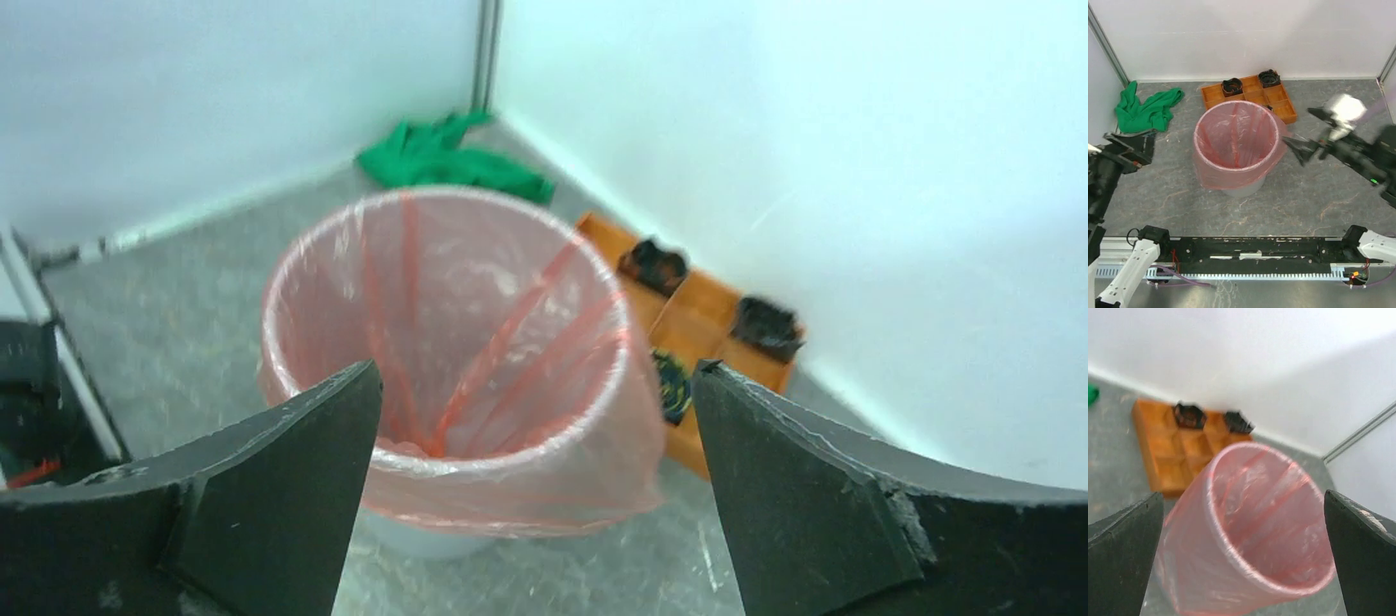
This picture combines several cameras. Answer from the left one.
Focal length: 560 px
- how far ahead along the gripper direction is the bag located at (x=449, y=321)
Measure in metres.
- Estimated 0.235 m.
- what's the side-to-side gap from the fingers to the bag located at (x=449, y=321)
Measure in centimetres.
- From here, 8.3 cm to the left.
